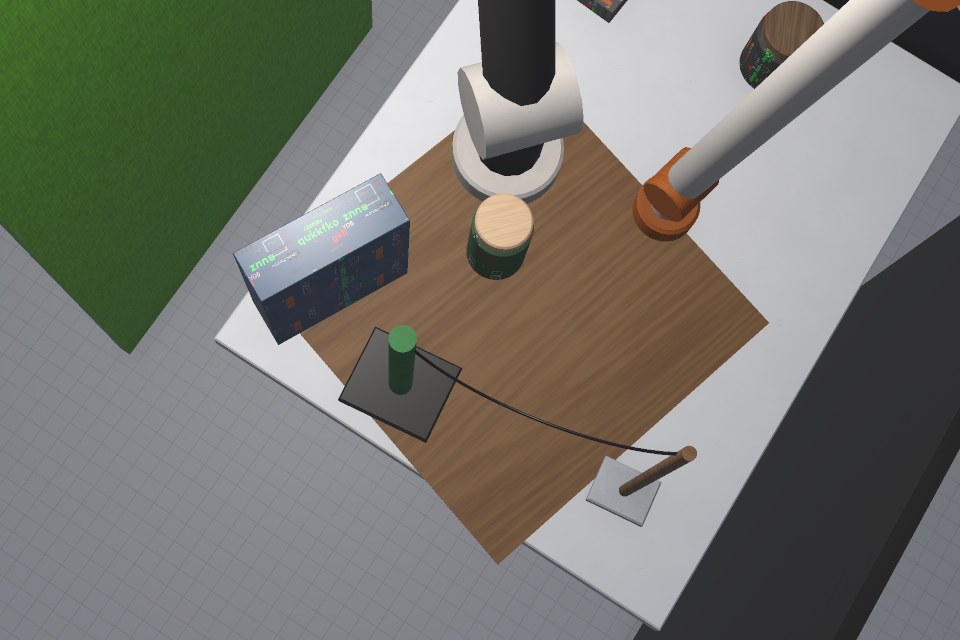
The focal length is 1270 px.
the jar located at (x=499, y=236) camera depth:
1.32m
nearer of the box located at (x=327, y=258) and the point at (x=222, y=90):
the box located at (x=327, y=258)
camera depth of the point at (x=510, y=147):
1.30m
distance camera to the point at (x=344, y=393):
1.38m
